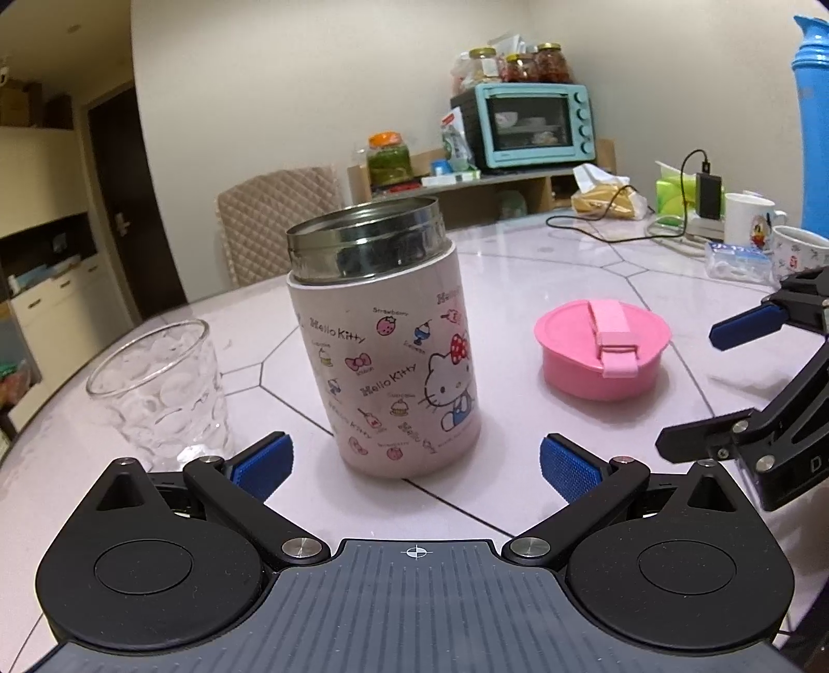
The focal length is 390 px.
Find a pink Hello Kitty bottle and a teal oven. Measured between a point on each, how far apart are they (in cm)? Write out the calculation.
Pink Hello Kitty bottle: pixel (375, 288), depth: about 14.8 cm
Teal oven: pixel (513, 125), depth: about 108.7 cm
Offset in the image plane: about 76.9 cm
Depth offset = 108.7 - 14.8 = 93.9 cm
Distance = sqrt(offset in the image plane^2 + depth offset^2) = sqrt(76.9^2 + 93.9^2) = 121.4 cm
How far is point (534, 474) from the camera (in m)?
0.180
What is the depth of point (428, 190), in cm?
105.2
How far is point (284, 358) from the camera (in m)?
0.341
